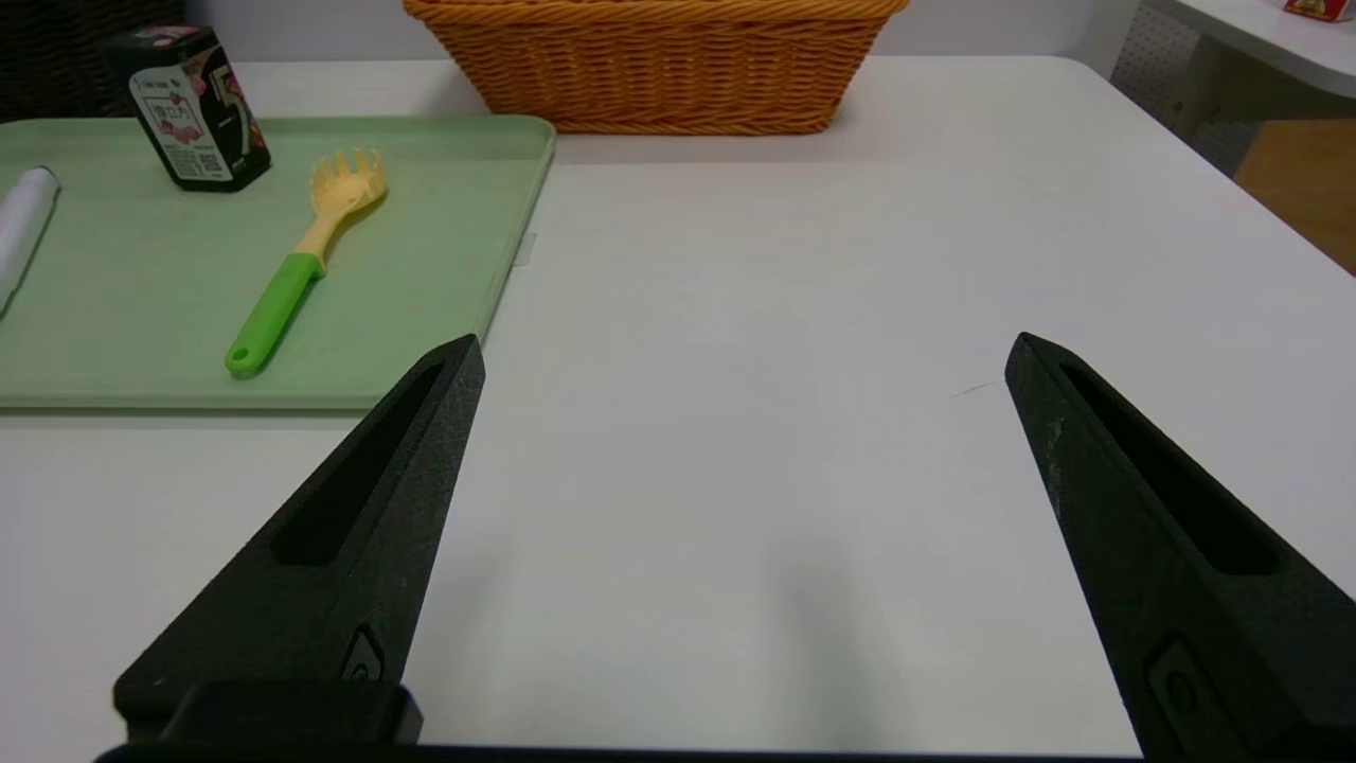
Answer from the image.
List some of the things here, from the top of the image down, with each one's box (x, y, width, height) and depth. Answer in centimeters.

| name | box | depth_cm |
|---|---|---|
| brown wicker basket | [404, 0, 505, 135] | 40.3 |
| black box | [105, 26, 166, 165] | 35.6 |
| green tray | [0, 116, 554, 294] | 32.5 |
| green spaghetti spoon | [226, 148, 162, 228] | 37.7 |
| white marker | [0, 167, 59, 147] | 35.7 |

